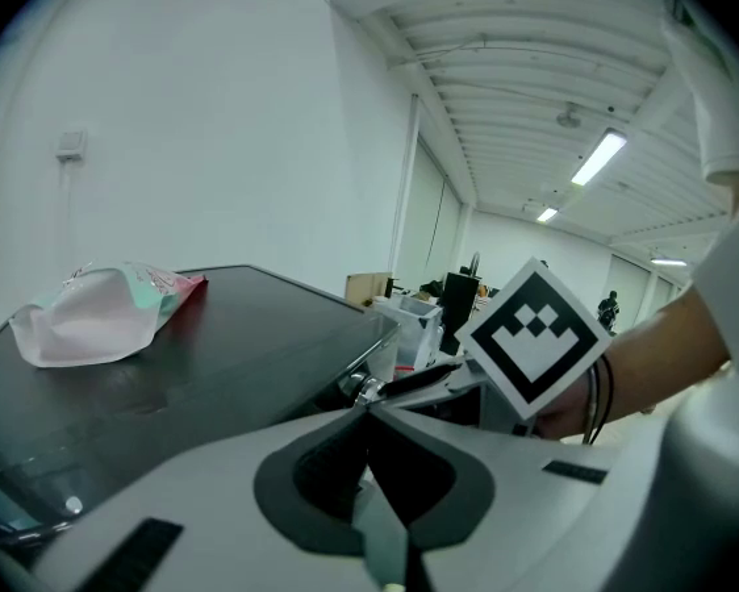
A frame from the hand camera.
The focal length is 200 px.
(1) Say which is more distant from the camera: the point at (261,367) or the point at (508,271).
Solution: The point at (508,271)
(2) how much further back is the point at (525,242) compared to the point at (426,180)
Give it in feet.
Solution: 5 feet
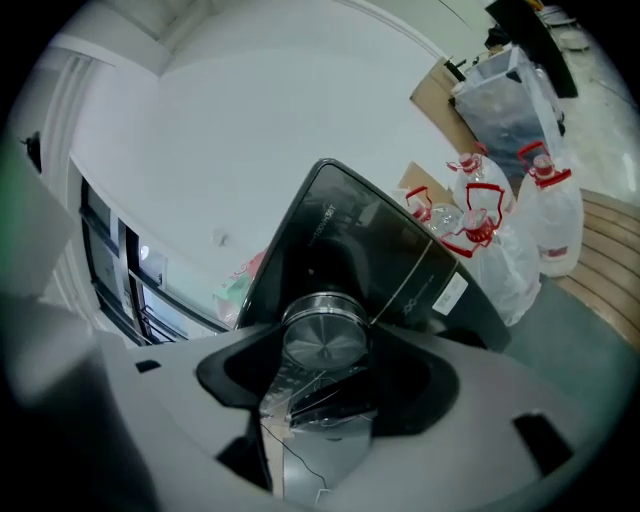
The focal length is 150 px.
(3) how much further back is the point at (371,166) compared to the point at (445,248)
Give it in feet.
Solution: 2 feet
